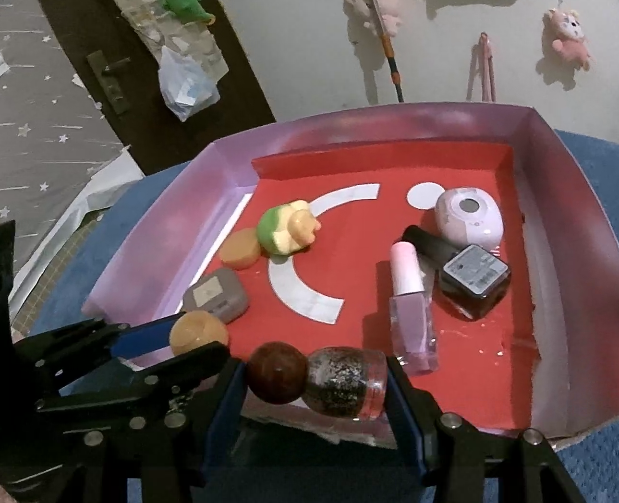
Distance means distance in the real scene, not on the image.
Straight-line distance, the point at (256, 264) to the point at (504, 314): 18.6 cm.
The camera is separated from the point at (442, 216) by 18.0 cm.
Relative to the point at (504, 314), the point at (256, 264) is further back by 10.0 cm.
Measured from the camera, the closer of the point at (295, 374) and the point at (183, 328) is the point at (295, 374).
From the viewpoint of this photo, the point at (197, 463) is 5.6 cm away.
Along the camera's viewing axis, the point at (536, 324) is 12.7 cm out.
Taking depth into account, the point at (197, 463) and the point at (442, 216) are 18.6 cm apart.
